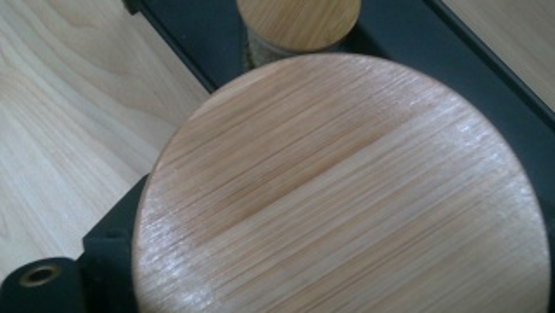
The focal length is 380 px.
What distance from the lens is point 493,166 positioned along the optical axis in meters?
0.070

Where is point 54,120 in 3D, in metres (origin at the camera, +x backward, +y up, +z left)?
(-0.250, 0.024, 0.147)

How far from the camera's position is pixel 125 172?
245 mm

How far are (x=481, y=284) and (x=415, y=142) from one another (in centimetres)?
2.8

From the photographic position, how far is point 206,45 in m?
0.259

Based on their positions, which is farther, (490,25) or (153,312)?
(490,25)

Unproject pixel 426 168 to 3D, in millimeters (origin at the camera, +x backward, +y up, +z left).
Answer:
(-69, -2, -28)

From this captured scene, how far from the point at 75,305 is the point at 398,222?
2.17 inches

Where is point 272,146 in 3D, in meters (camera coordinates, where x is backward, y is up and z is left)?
(-0.069, 0.002, 0.001)

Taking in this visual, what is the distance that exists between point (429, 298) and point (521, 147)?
0.824 ft

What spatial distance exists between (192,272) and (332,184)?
29mm

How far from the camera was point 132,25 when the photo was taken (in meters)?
0.272

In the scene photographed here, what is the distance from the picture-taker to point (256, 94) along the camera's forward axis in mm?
71

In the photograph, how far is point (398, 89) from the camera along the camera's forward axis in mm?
71

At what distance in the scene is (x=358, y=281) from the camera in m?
0.066

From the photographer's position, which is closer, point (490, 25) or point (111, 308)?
point (111, 308)

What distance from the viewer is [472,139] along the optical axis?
0.230 ft

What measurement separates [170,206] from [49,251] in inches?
8.25

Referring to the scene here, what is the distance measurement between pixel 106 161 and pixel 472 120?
9.02 inches

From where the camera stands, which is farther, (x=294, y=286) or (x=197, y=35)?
(x=197, y=35)

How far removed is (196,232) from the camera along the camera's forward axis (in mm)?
67
